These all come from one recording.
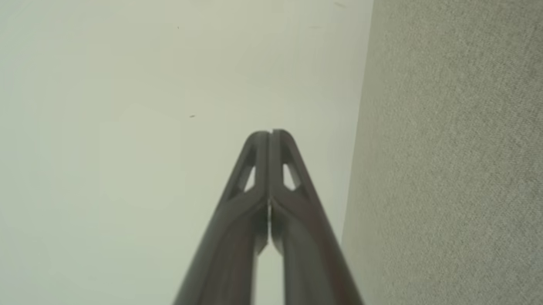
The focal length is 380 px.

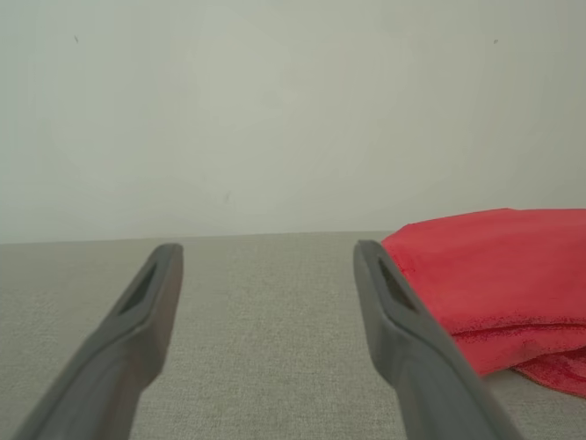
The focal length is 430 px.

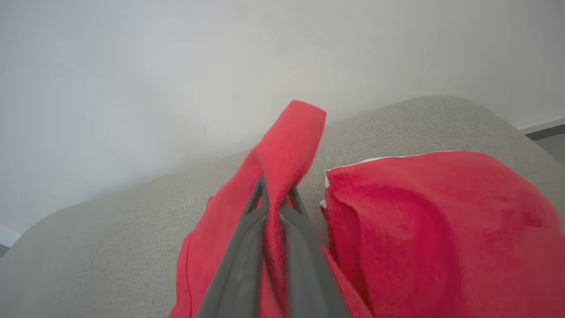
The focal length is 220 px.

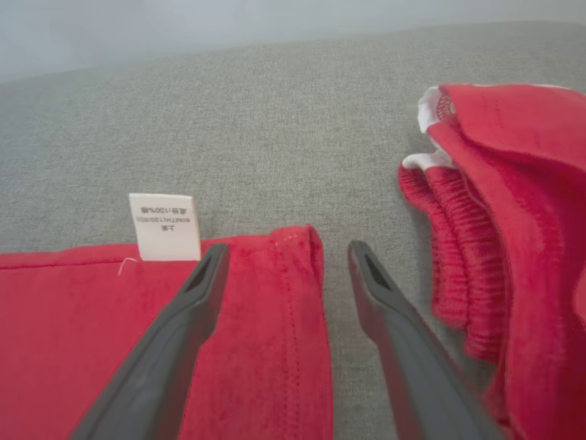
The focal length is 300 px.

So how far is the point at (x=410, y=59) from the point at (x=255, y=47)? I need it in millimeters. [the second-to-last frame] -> approx. 268 millimetres
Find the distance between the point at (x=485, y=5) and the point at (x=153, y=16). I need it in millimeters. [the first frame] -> approx. 430 millimetres
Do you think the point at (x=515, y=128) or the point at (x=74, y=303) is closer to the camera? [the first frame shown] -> the point at (x=515, y=128)
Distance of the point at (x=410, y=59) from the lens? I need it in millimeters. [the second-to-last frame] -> approx. 368 millimetres
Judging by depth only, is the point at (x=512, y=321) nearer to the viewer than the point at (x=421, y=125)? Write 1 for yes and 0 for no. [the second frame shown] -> 1
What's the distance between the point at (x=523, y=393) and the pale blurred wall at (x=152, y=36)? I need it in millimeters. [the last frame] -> approx. 465 millimetres
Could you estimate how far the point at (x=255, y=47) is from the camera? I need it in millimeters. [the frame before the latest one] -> approx. 369 millimetres
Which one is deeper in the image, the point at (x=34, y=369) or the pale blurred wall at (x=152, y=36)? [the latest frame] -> the pale blurred wall at (x=152, y=36)
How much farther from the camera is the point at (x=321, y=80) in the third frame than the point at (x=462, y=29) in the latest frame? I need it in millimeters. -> 163 millimetres
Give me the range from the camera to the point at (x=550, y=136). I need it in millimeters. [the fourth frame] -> approx. 99 millimetres
